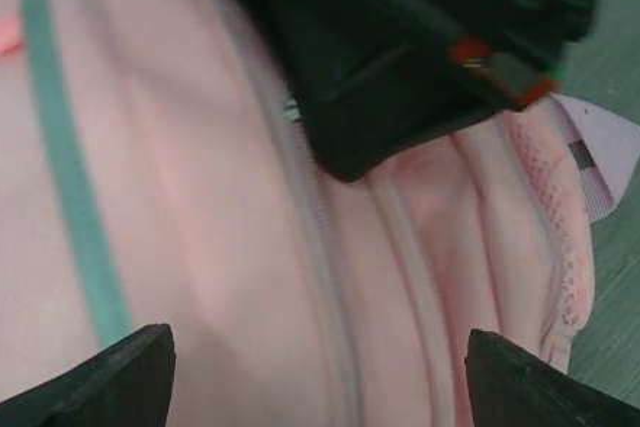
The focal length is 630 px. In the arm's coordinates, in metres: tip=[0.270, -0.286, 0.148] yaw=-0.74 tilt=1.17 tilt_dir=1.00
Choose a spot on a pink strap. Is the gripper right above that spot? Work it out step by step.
Pink strap: pixel (608, 138)
Spot straight below the gripper: (349, 356)
Gap right in the picture ≈ 0.080 m
Gap up in the picture ≈ 0.099 m
Picture right, in the arm's axes = (cos(yaw), sin(yaw)) = (cos(-0.74), sin(-0.74)) = (0.738, -0.674)
Picture up, in the arm's axes = (-sin(yaw), cos(yaw)) = (0.674, 0.738)
Move = gap right × picture right + gap up × picture up = 0.080 × (0.738, -0.674) + 0.099 × (0.674, 0.738) = (0.126, 0.019) m
Target = tip + move = (0.270, -0.286) + (0.126, 0.019) = (0.396, -0.267) m
Length of the move = √(0.126² + 0.019²) = 0.127 m
Lined up (within 0.02 m)? 0.127 ≥ 0.02, so no
